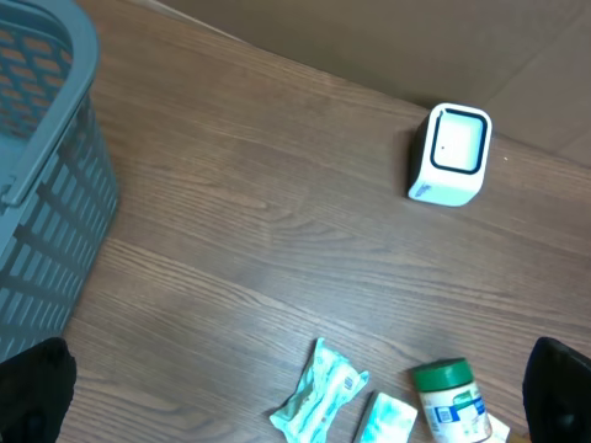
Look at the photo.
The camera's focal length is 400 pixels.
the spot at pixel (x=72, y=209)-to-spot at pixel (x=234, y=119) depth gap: 24.5 cm
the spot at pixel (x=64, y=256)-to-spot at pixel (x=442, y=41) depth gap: 17.5 cm
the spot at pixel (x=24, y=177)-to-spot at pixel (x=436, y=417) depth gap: 21.5 cm
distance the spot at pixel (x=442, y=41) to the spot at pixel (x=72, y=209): 51.0 cm
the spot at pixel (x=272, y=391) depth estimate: 49.2 cm
